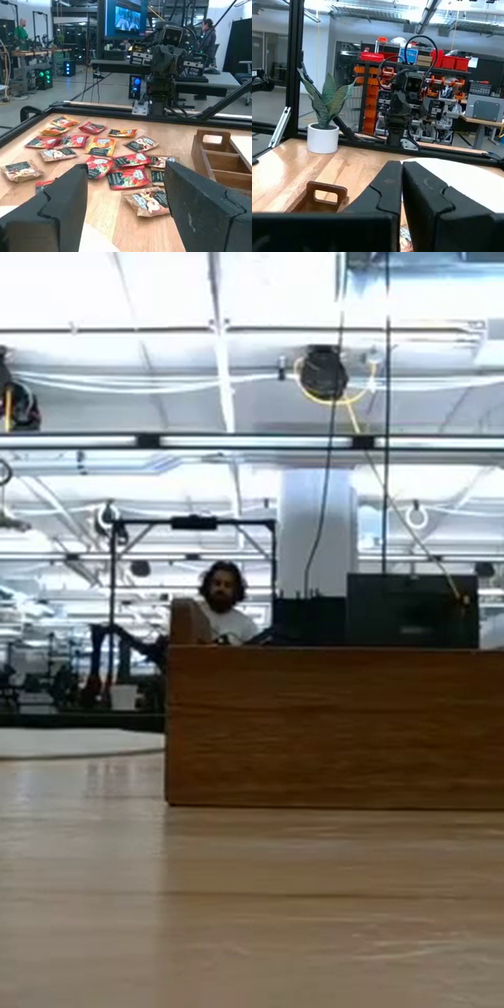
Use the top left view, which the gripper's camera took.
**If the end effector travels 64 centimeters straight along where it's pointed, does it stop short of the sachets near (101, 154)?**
No.

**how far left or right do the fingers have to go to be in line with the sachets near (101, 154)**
Something like 1.5 centimeters to the left.

